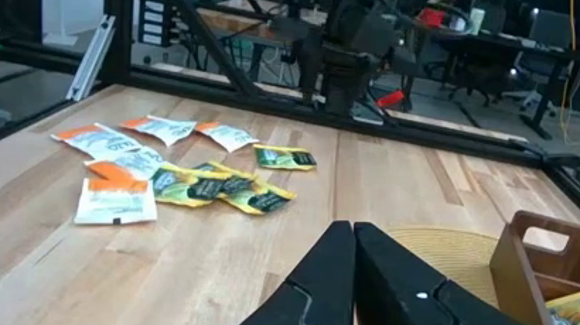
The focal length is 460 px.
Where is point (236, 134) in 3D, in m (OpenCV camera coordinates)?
(-0.071, -0.038, 0.639)

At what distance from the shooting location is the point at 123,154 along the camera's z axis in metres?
0.526

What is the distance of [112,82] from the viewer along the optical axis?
76.2cm

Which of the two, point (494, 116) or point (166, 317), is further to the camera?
point (494, 116)

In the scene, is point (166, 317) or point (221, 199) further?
point (221, 199)

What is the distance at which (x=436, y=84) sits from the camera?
418.8cm

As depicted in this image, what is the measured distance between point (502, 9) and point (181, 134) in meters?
3.717

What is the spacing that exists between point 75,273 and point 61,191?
125mm

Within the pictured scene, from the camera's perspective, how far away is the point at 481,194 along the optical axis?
0.614m

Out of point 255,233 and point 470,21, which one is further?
point 470,21

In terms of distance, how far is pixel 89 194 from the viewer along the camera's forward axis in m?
0.442

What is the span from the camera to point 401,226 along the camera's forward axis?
0.492 m

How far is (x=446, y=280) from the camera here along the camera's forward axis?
0.243 ft

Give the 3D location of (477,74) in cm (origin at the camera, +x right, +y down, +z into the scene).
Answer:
(155.4, -73.1, 370.2)

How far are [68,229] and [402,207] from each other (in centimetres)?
34.9

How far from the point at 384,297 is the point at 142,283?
30.7 cm

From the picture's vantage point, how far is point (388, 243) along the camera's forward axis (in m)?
0.090

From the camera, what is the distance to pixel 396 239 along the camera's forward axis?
46.3 centimetres

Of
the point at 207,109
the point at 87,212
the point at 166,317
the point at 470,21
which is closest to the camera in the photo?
the point at 166,317

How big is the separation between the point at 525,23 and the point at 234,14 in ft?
9.460

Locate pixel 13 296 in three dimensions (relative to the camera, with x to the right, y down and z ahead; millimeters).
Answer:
(-185, 90, 317)

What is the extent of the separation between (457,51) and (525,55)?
0.535m

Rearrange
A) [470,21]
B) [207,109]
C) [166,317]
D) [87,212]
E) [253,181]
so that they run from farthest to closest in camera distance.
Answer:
[470,21] → [207,109] → [253,181] → [87,212] → [166,317]
